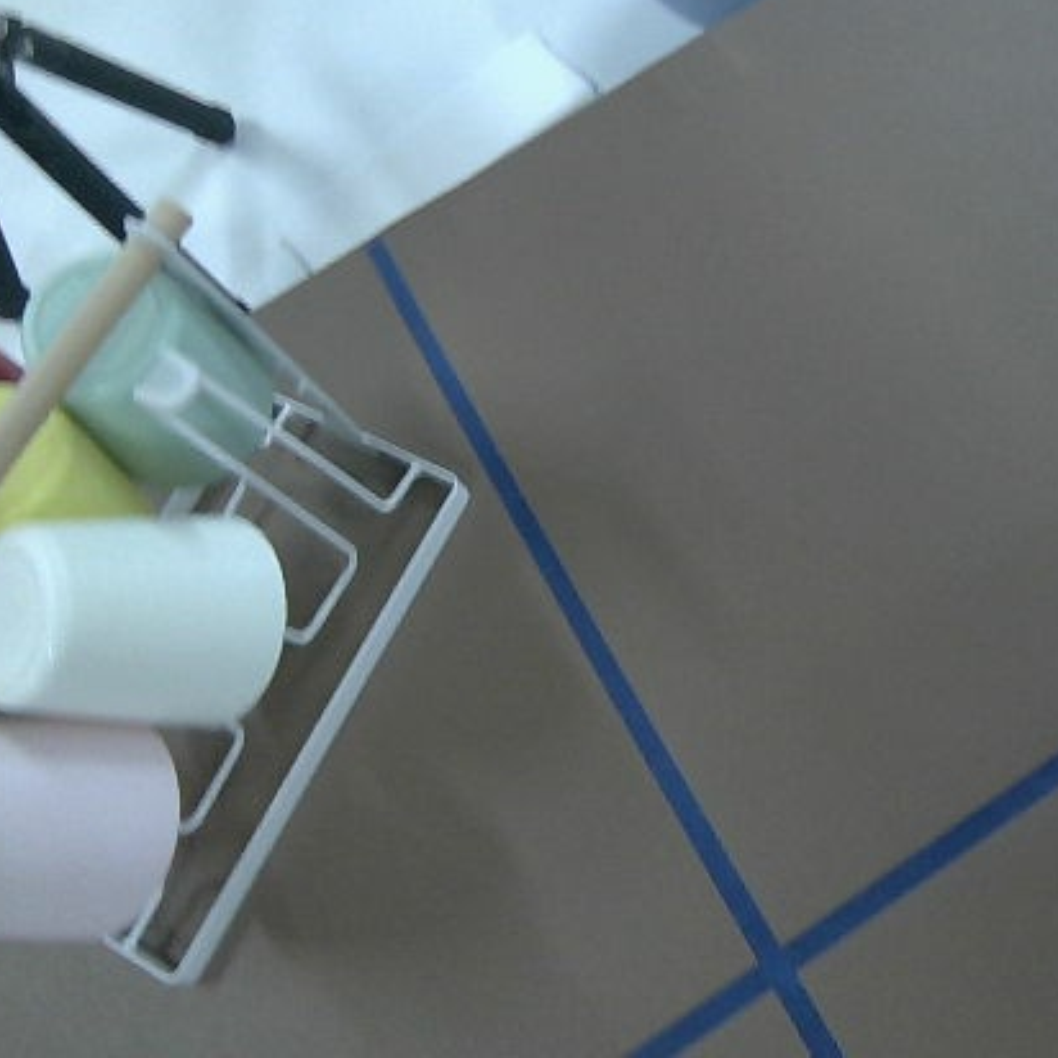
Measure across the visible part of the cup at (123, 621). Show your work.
Physical size ≈ 6.5 cm
Edges: (123, 522), (123, 720)
Size in pixels = 720 − 522 = 198 px
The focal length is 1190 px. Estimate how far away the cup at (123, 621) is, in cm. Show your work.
Depth = focal length × physical size / size in pixels = 1190 × 6.5 / 198 = 39.1 cm
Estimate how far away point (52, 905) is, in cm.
37.7
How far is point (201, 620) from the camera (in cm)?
40.5
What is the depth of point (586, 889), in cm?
47.2
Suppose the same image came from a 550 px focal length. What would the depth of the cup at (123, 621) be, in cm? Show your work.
Depth = focal length × physical size / size in pixels = 550 × 6.5 / 198 = 18.1 cm
